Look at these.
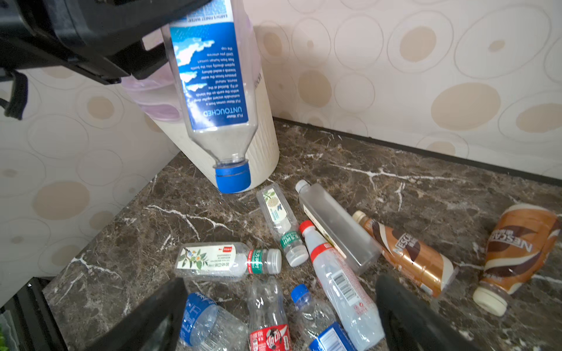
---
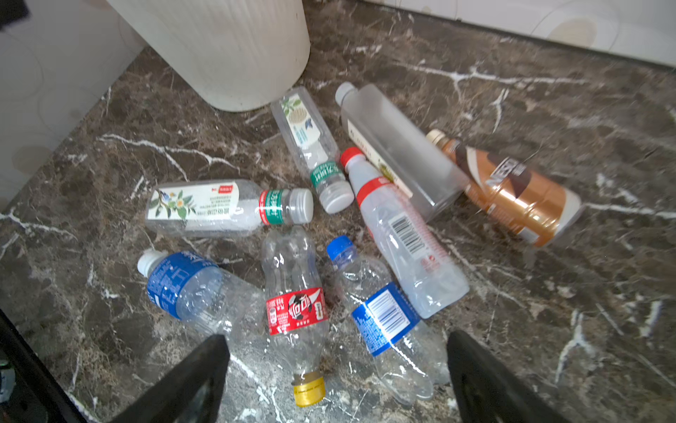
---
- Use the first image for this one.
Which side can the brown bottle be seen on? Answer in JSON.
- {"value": "right"}
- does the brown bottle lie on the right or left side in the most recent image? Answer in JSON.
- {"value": "right"}
